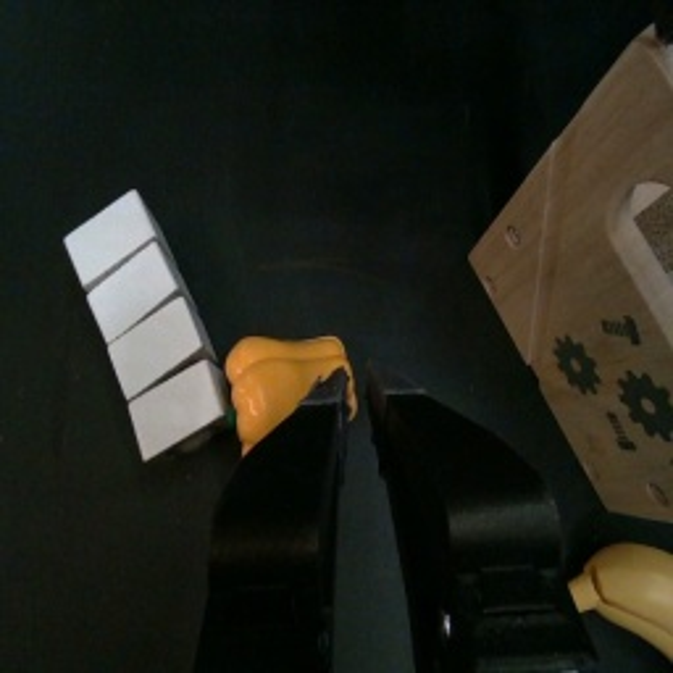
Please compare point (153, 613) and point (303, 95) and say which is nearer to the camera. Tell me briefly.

Point (153, 613) is nearer the lens.

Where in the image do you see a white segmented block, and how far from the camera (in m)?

(148, 322), 0.17 metres

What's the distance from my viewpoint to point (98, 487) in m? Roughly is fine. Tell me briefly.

The camera is 0.19 metres from point (98, 487).

